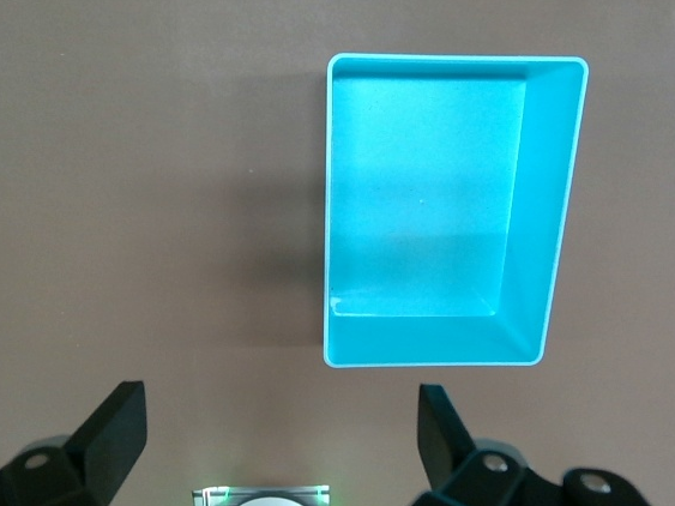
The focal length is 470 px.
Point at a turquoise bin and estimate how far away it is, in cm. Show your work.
Pixel: (451, 148)
Endpoints: (326, 209), (565, 213)
Span in the image = sqrt((565 - 326)**2 + (213 - 209)**2) = 239 px
Real span ~ 25.5 cm
Distance = focal length * real span / span in the image = 470 * 25.5 / 239 = 50.1 cm
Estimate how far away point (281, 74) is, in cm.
51.4
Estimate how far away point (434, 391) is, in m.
0.136
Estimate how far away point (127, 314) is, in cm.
58.6
